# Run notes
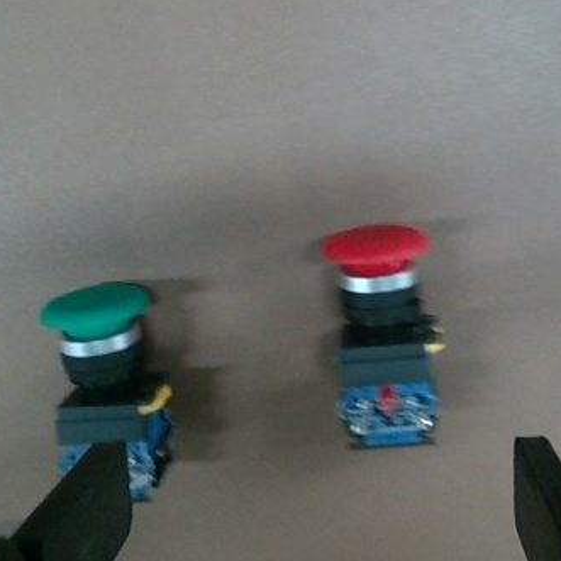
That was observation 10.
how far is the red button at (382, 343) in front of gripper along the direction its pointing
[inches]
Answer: Approx. 2.9 inches.
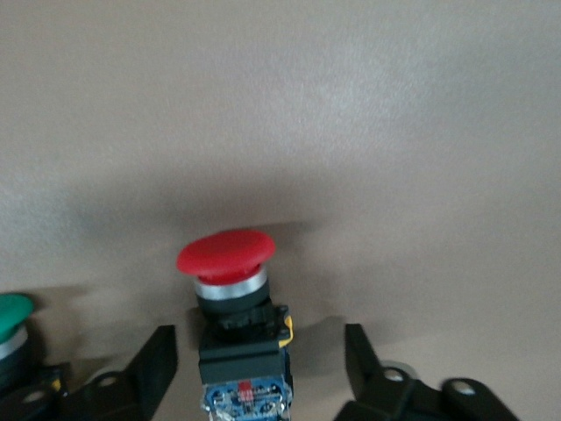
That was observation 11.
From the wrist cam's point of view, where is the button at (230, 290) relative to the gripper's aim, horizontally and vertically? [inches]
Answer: Left by 0.4 inches / up by 1.3 inches.
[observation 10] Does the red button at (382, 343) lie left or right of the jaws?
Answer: Right.
